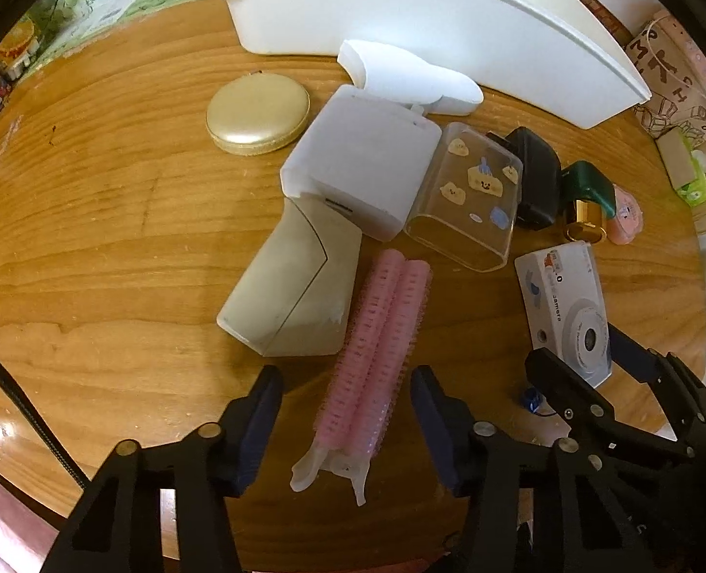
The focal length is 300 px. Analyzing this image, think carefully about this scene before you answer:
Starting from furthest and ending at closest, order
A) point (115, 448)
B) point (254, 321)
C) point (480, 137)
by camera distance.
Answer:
point (480, 137)
point (254, 321)
point (115, 448)

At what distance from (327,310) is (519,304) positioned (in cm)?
10.8

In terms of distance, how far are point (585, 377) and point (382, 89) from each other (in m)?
0.187

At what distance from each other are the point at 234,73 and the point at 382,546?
291mm

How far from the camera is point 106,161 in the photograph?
0.121m

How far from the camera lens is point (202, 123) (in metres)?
0.133

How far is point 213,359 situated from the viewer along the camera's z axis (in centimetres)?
11.9

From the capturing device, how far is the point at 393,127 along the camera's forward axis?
114mm

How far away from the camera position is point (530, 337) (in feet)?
0.473

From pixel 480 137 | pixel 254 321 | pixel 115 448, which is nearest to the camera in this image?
pixel 115 448

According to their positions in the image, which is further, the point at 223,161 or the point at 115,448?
the point at 223,161

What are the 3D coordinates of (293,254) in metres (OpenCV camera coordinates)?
(-0.021, -0.012, 0.106)

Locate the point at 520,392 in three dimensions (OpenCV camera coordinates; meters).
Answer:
(0.093, 0.058, 0.139)

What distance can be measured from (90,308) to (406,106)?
0.637 feet

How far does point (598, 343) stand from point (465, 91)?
6.55 inches

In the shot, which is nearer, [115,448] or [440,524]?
[115,448]

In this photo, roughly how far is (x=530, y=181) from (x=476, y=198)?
0.046 meters

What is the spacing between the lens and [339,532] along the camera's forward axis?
0.371 feet

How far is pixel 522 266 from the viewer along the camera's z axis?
0.461 feet

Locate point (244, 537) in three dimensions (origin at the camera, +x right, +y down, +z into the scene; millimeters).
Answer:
(-55, 130, 105)

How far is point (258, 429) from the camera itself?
0.082 metres

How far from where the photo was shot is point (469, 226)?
11.5cm
